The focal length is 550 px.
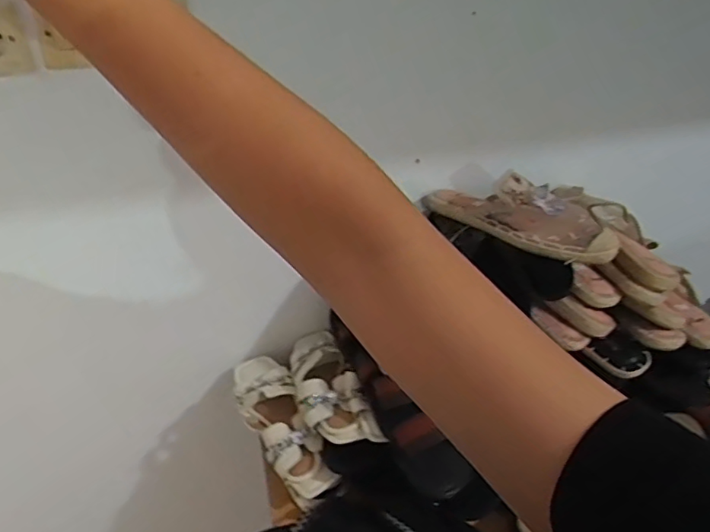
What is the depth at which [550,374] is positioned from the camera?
253mm

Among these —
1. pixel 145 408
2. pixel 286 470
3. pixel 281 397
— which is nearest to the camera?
pixel 286 470

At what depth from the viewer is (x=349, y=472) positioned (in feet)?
2.464

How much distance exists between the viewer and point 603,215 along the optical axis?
0.859 meters

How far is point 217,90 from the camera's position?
250 mm

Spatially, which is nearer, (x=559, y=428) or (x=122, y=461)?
(x=559, y=428)

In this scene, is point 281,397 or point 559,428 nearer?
point 559,428

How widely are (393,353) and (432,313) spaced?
3.0cm

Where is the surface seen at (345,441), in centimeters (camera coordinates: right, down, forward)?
(-1.4, 24.2, 75.2)

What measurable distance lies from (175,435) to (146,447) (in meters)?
0.059

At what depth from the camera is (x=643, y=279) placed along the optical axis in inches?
29.47

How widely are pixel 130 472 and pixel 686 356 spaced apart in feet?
3.207

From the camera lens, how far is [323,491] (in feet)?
2.515

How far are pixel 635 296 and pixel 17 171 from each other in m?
0.832

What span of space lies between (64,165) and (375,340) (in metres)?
0.590

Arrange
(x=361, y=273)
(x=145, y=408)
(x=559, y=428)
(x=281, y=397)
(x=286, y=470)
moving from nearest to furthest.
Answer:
(x=559, y=428) → (x=361, y=273) → (x=286, y=470) → (x=281, y=397) → (x=145, y=408)

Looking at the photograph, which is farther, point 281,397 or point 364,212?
point 281,397

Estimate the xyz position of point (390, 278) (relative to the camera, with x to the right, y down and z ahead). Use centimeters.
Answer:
(1.7, 0.6, 26.6)

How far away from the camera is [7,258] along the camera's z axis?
0.735 meters

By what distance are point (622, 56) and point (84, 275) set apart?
78.5cm

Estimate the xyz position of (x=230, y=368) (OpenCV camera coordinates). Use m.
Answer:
(-0.218, 0.179, 0.956)

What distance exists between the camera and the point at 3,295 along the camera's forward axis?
0.763 metres

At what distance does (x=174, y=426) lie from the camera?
0.996 metres
